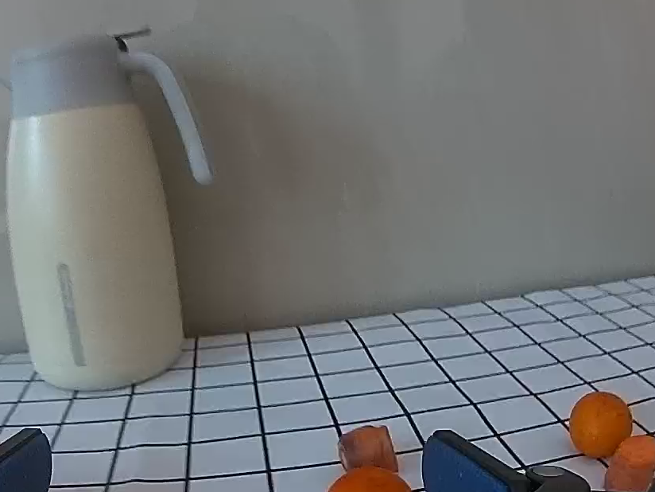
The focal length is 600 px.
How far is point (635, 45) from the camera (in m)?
0.509
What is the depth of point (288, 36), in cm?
50.4
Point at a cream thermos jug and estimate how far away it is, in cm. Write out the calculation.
Location: (91, 244)
Edges: (108, 37), (108, 388)
Span in the image = 388 − 37 = 351 px
True span ≈ 27.0 cm
Depth = focal length × true span ÷ span in the image = 600 × 27.0 ÷ 351 = 46.2 cm
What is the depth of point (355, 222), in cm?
55.0
